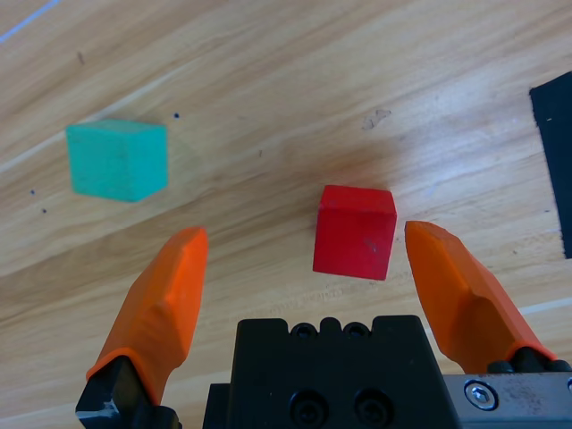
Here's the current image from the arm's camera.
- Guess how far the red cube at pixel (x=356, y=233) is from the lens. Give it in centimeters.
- 18.3 centimeters, roughly.
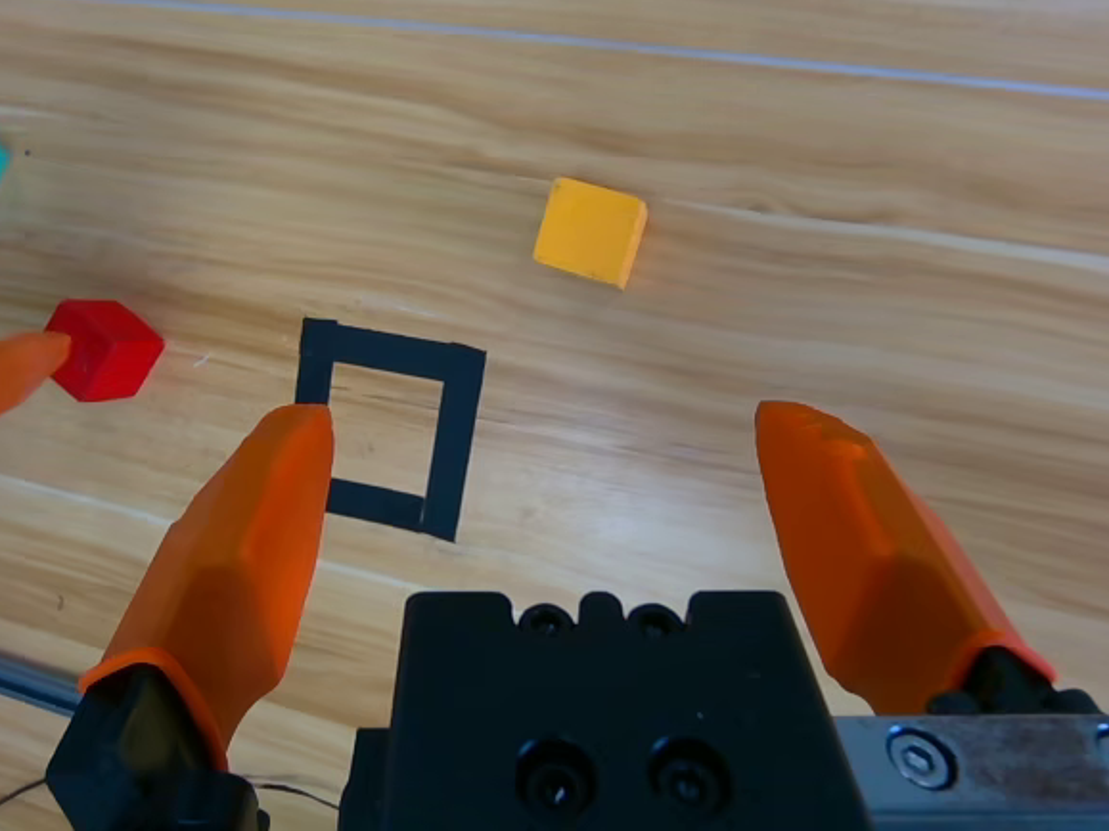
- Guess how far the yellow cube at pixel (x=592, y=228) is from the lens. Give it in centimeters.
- 32.6 centimeters, roughly.
